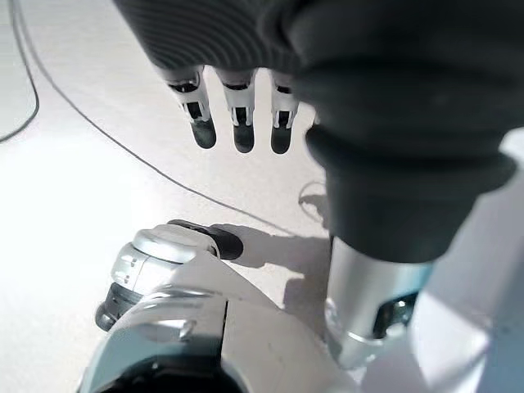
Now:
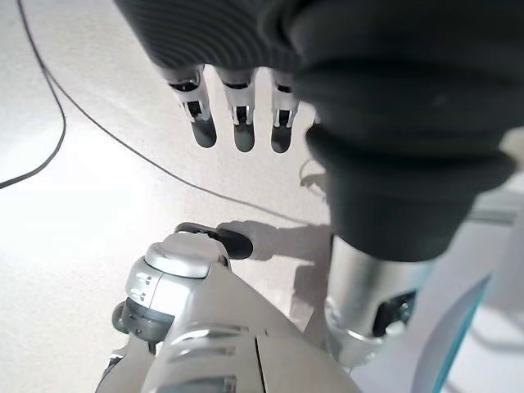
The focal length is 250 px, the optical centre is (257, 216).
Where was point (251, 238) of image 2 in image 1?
[243, 240]
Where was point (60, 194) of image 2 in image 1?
[47, 189]
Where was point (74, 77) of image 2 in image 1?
[68, 76]
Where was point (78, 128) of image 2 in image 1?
[71, 125]
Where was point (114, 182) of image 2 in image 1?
[103, 179]
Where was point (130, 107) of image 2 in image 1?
[123, 106]
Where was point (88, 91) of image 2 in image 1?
[82, 89]
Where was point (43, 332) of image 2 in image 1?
[22, 333]
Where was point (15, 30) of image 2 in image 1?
[12, 30]
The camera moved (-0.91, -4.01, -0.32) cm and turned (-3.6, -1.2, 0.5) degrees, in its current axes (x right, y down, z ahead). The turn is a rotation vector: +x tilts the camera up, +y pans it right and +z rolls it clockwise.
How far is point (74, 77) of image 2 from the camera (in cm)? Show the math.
Same point in image 1: (68, 76)
Lens distortion: small
Without the rotation = (68, 76) rotated by (3.6, 1.2, -0.5) degrees = (68, 59)
Parallax in y = 59 - 77 = -18 px
Pixels from centre = 59 - 216 = -157 px
Depth = (focal length × move down - pixels from centre × move ahead) / parallax = (250 × (-4.01) - (-157) × (-0.32)) / (-18) = (-1002.5 - 50.24) / (-18) = -1052.74 / (-18) = 58.5 cm
